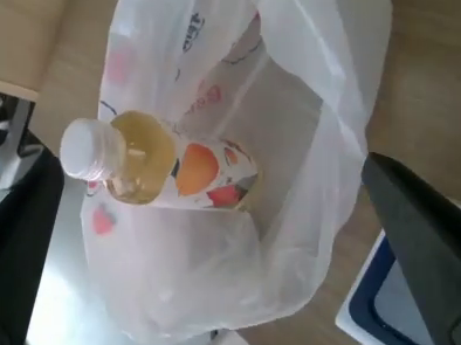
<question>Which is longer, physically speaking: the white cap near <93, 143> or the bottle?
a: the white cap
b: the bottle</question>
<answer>b</answer>
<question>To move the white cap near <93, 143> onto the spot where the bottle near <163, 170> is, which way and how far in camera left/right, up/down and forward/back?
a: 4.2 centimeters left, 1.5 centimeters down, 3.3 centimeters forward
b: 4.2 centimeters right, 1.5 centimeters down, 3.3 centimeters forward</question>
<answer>b</answer>
